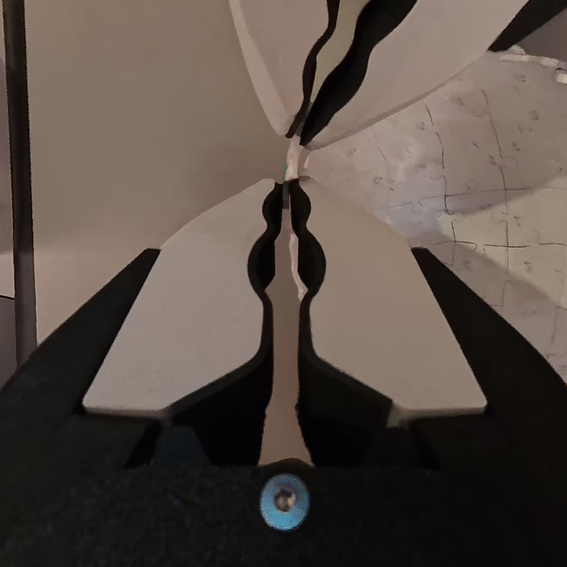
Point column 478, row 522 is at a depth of 0.05 m.
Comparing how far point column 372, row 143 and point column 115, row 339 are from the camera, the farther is point column 372, row 143.
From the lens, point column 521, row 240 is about 0.10 m away.
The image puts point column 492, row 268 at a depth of 0.11 m.
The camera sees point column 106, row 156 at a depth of 0.29 m.
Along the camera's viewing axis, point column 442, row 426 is 0.07 m out.
